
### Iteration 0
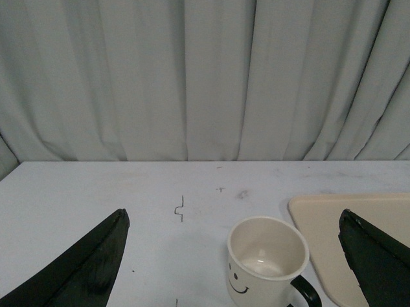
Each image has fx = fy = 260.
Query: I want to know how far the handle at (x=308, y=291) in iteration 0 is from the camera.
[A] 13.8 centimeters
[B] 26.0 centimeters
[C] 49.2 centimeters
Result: [B] 26.0 centimeters
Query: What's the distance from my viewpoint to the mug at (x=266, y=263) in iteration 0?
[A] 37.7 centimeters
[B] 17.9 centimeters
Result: [A] 37.7 centimeters

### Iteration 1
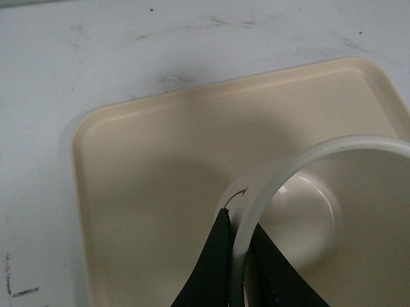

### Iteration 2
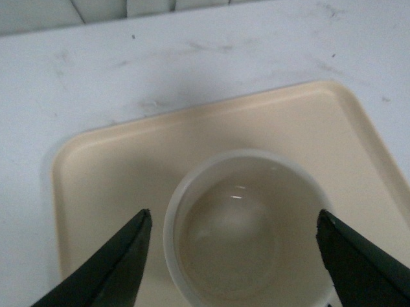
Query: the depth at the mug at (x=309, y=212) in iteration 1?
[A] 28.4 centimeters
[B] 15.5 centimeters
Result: [B] 15.5 centimeters

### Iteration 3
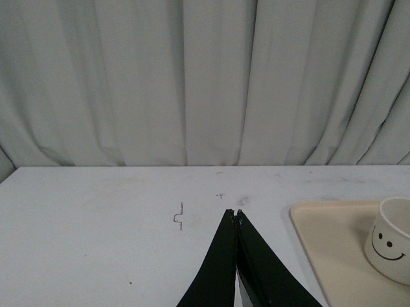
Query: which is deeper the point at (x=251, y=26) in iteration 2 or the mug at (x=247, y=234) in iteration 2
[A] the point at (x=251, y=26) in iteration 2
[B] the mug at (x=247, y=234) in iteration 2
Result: [A] the point at (x=251, y=26) in iteration 2
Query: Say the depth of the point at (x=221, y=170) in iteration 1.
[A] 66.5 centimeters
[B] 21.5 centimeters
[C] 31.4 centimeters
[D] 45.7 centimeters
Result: [B] 21.5 centimeters
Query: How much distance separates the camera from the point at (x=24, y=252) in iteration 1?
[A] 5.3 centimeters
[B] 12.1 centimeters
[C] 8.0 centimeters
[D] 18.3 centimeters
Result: [D] 18.3 centimeters
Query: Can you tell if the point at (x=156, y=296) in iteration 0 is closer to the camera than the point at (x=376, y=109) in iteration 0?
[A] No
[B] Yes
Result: [B] Yes
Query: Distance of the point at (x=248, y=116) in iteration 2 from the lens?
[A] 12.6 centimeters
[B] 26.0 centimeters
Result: [B] 26.0 centimeters
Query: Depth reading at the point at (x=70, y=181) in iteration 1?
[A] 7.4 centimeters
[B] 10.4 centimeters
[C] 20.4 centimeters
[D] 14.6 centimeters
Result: [C] 20.4 centimeters
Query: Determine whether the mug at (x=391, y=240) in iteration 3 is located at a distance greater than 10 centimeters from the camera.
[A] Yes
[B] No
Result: [A] Yes
